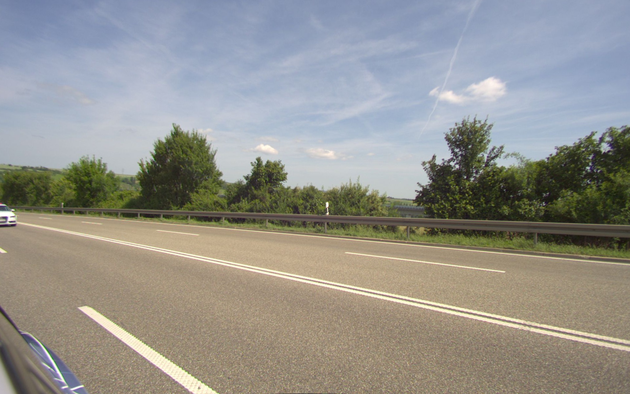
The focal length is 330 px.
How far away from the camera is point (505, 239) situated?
465 inches

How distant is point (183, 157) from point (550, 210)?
985 inches

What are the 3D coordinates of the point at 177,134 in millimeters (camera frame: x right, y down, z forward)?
(-11950, -5368, 29555)

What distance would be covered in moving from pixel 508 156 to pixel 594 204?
10.7 feet

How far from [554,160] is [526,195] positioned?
190 cm

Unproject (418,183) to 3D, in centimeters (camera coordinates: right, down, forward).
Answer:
(517, -59, 1567)

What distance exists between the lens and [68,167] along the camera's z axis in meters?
40.9

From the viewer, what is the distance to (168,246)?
444 inches

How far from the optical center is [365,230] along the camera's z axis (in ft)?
51.5

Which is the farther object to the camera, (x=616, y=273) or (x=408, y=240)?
(x=408, y=240)

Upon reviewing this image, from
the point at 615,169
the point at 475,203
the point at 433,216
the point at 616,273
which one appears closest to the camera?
the point at 616,273

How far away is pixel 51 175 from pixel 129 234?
53105mm

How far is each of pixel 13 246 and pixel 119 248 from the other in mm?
4056

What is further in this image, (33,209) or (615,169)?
(33,209)

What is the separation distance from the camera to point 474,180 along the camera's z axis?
1442cm

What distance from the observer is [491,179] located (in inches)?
510

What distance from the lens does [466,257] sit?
8.75 meters

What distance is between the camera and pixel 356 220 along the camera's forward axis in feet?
45.3

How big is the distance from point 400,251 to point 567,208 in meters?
5.73

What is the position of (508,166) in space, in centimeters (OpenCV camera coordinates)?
(778, -113, 1287)

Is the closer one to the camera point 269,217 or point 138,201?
point 269,217

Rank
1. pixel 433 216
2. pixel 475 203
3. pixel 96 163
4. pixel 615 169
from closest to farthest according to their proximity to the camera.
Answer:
1. pixel 615 169
2. pixel 475 203
3. pixel 433 216
4. pixel 96 163

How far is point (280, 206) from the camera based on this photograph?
2031cm
